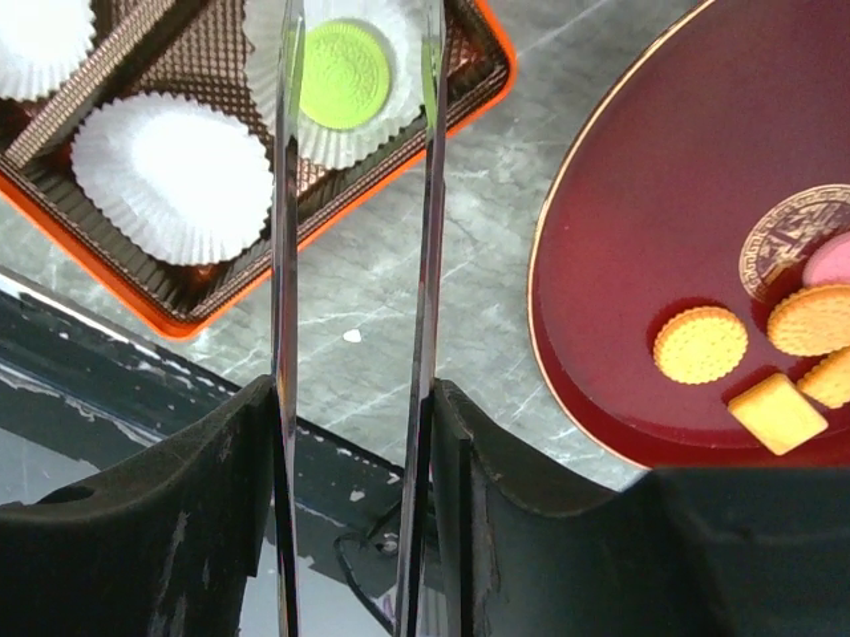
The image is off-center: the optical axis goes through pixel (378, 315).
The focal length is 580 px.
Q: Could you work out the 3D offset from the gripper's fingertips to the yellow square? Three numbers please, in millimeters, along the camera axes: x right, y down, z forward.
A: (242, 38, 194)
